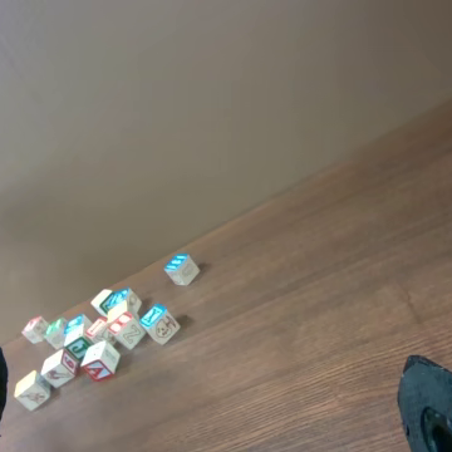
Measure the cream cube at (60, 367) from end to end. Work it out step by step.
Real span: about 4.1 cm
Edge pixels: (45, 378), (73, 359)
Apparent span = sqrt((73 - 45)^2 + (378 - 359)^2) = 34 px
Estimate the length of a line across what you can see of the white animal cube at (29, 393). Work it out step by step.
Real span: about 3.9 cm
Edge pixels: (21, 402), (44, 379)
Apparent span = sqrt((44 - 21)^2 + (402 - 379)^2) = 33 px
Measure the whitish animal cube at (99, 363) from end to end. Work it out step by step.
Real span: about 4.2 cm
Edge pixels: (88, 374), (115, 348)
Apparent span = sqrt((115 - 88)^2 + (374 - 348)^2) = 37 px
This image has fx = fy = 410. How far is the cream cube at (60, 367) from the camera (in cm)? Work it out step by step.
Depth = focal length * real span / apparent span = 410 * 4.1 / 34 = 49.4 cm
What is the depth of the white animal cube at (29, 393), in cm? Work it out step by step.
Depth = focal length * real span / apparent span = 410 * 3.9 / 33 = 48.5 cm
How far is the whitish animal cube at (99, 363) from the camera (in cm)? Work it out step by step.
Depth = focal length * real span / apparent span = 410 * 4.2 / 37 = 46.5 cm
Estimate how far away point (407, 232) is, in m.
0.386
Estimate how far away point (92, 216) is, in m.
0.648
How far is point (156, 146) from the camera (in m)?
0.595
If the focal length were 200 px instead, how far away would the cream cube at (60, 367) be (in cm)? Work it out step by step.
Depth = focal length * real span / apparent span = 200 * 4.1 / 34 = 24.1 cm
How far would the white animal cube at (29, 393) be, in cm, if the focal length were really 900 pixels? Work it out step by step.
Depth = focal length * real span / apparent span = 900 * 3.9 / 33 = 106.4 cm
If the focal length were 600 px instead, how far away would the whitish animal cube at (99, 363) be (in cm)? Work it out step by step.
Depth = focal length * real span / apparent span = 600 * 4.2 / 37 = 68.1 cm
